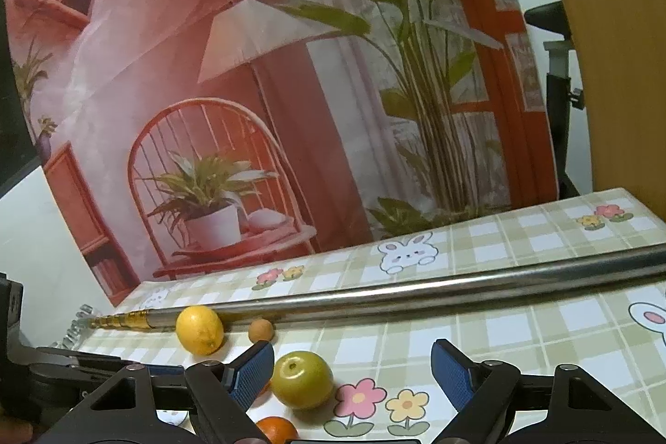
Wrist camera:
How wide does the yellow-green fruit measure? 5 cm
